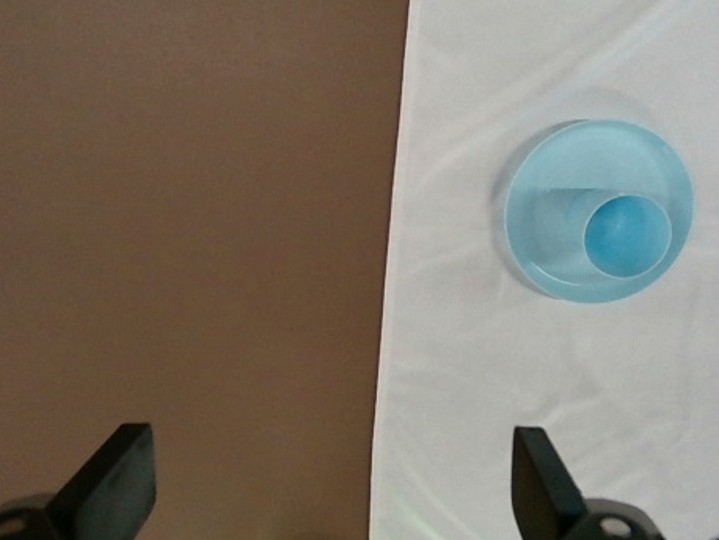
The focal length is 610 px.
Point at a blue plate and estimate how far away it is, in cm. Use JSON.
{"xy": [614, 154], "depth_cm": 59.3}
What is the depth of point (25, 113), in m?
0.60
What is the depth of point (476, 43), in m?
0.57
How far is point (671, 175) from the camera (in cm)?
59.4
